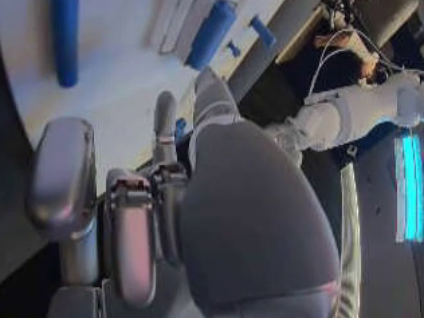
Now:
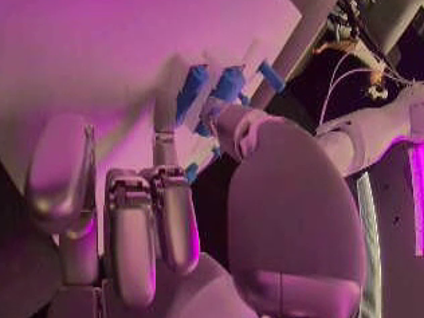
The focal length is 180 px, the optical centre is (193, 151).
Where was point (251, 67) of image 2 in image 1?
[244, 18]
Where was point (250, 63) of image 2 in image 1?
[242, 12]
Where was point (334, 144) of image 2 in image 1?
[322, 114]
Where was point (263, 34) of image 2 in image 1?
out of view
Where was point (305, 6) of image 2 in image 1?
out of view
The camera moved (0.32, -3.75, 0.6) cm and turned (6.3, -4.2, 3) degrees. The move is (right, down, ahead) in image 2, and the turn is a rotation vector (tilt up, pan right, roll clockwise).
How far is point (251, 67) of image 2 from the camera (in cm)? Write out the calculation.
In image 1: (244, 18)
Lens distortion: too large to triangulate
Estimated depth ~ 22.2 cm
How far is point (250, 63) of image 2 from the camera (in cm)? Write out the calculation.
In image 1: (242, 12)
Lens distortion: too large to triangulate
Estimated depth ~ 21.1 cm
